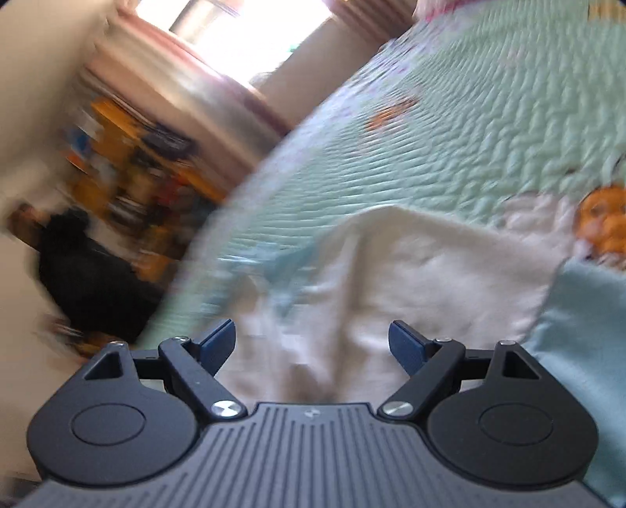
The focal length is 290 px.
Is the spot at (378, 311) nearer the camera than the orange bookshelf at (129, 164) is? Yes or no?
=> yes
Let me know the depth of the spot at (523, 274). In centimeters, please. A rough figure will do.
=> The spot at (523, 274) sits about 11 centimeters away.
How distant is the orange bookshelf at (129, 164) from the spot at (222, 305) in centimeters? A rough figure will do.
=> approx 229 centimeters
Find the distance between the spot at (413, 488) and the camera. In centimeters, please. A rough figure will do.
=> Maybe 3 centimeters.
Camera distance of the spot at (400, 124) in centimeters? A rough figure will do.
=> About 35 centimeters.
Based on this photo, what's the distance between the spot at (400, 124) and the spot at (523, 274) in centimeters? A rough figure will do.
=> roughly 30 centimeters
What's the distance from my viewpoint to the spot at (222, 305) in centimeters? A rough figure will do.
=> 41 centimeters or so.
